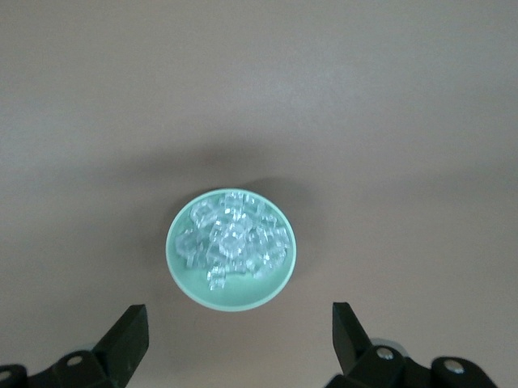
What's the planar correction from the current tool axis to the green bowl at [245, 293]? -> Left by 0.005 m, down by 0.073 m.
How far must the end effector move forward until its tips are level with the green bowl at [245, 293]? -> About 0.184 m.
